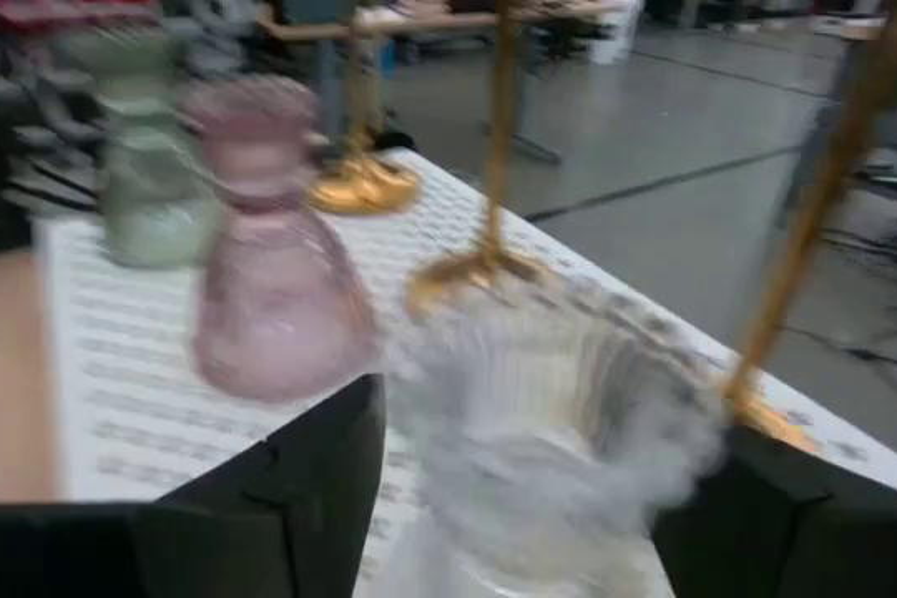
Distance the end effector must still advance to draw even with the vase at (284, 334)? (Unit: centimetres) 7 cm
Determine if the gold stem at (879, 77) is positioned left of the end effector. no
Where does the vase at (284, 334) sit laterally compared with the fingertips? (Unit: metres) 0.06 m to the left
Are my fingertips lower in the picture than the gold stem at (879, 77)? yes
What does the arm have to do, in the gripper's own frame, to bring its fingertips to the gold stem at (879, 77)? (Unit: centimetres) 7 cm to the right / 6 cm up / 1 cm forward
